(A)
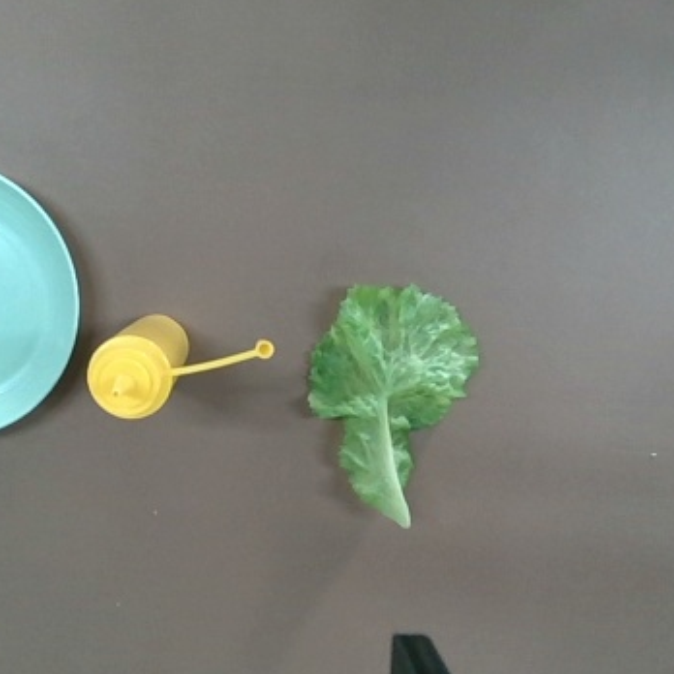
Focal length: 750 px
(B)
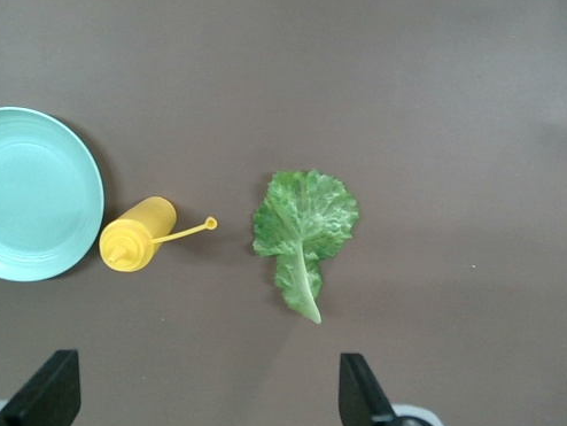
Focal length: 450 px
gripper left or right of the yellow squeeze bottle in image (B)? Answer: Right.
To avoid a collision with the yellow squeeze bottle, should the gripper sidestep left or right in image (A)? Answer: Right.
